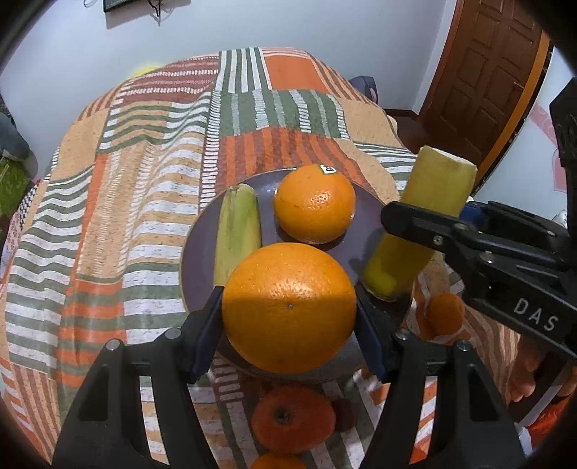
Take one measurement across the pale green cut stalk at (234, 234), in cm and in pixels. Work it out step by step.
Physical span ≈ 3.4 cm
Edge pixels: (216, 233), (261, 236)
Span in the image = sqrt((261 - 216)^2 + (236 - 233)^2) = 45 px
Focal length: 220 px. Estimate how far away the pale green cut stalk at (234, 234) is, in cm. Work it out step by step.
Distance from the camera = focal length * physical span / span in the image = 220 * 3.4 / 45 = 16.6 cm
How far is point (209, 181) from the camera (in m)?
0.229
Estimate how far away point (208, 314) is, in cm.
8.4
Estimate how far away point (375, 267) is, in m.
0.143
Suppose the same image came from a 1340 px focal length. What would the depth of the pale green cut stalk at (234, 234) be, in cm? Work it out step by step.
Distance from the camera = focal length * physical span / span in the image = 1340 * 3.4 / 45 = 101.2 cm
